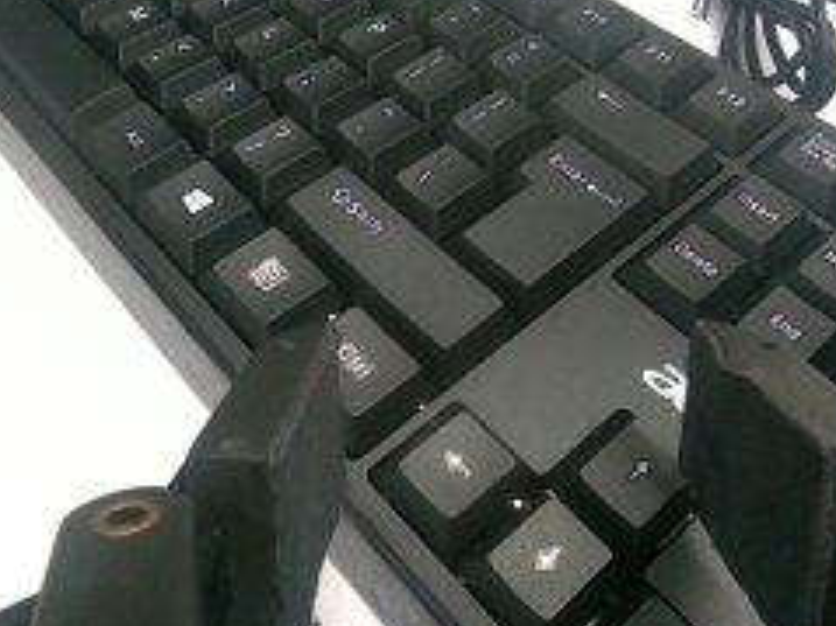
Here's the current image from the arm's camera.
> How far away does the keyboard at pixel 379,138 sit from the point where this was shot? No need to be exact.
15 centimeters.
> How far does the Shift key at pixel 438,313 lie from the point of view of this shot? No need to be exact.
Approximately 13 centimeters.
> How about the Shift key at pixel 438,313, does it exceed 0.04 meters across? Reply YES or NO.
NO
